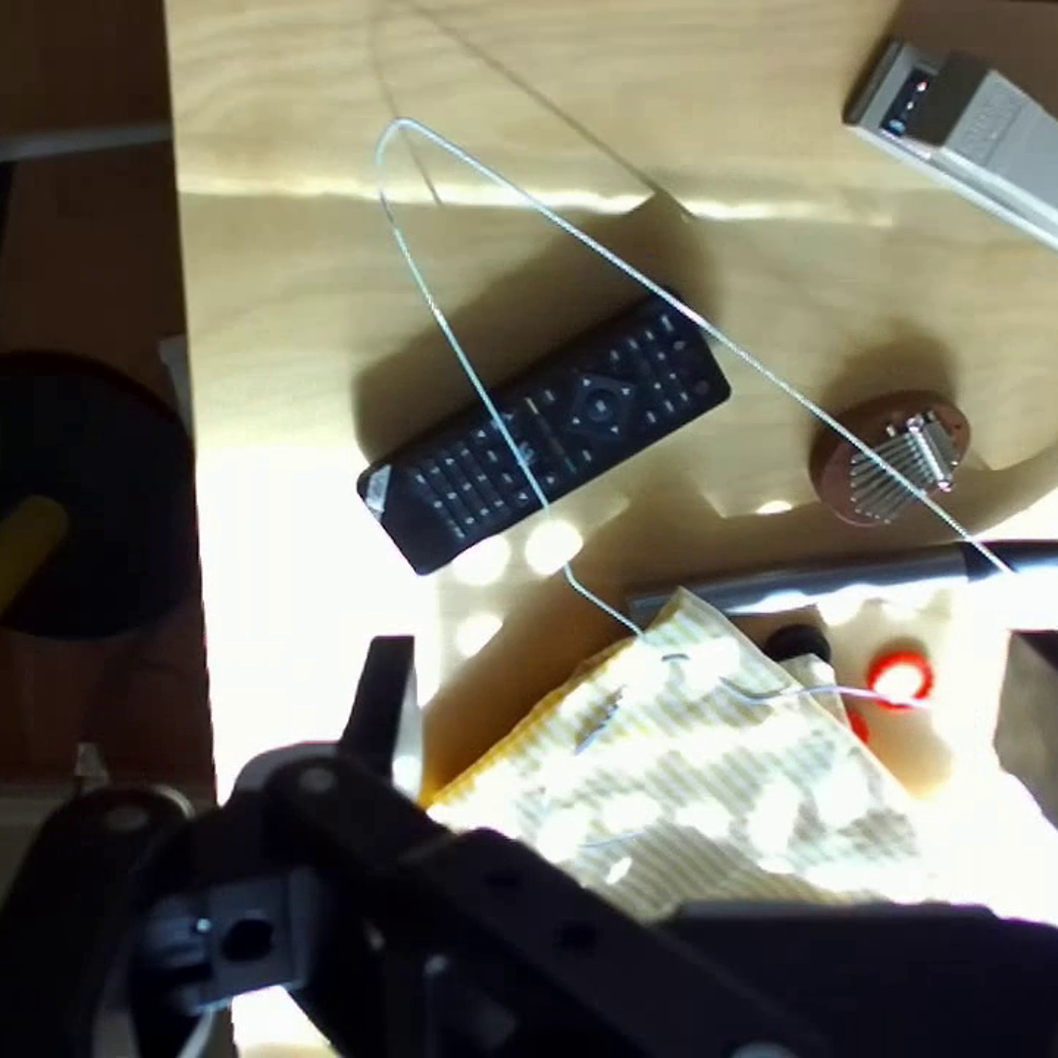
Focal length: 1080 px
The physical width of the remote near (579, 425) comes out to 5.5 cm.
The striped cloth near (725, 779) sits 52.0 cm from the camera.
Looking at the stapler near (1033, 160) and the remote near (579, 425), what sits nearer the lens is the stapler.
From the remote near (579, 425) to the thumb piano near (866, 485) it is 13.1 cm.
